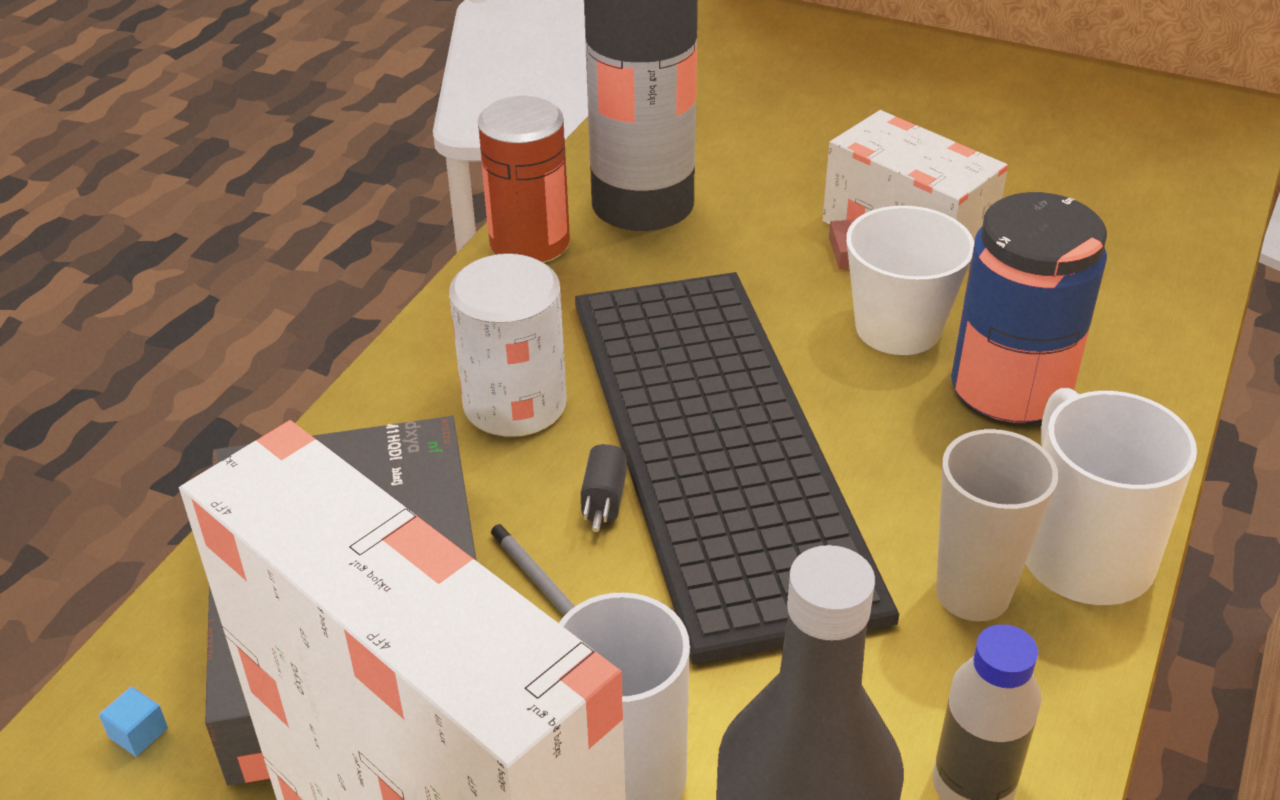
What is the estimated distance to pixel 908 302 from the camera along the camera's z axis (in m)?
1.03

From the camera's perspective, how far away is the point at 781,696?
1.806ft

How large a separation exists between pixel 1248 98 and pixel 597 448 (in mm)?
785

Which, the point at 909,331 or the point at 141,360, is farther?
the point at 141,360

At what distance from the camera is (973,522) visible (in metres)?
0.82

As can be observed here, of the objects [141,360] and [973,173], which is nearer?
[973,173]

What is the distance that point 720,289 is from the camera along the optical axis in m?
1.11

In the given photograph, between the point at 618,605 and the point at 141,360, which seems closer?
the point at 618,605

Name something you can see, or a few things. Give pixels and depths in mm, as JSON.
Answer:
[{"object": "bottle", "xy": [989, 718], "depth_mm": 727}, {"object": "cup", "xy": [988, 530], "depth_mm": 820}]

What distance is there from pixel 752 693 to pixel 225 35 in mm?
2531

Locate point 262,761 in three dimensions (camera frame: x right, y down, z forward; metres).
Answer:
(-0.208, 0.199, 0.792)

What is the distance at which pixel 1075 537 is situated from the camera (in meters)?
0.86

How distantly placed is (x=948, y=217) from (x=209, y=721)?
629 mm

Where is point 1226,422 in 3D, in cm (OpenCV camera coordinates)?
(84.8, 3.3, 208.0)

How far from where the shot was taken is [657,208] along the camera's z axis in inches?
46.67

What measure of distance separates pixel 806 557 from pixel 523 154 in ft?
2.09

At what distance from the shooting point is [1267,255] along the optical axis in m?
2.35

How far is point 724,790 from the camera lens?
58.0cm
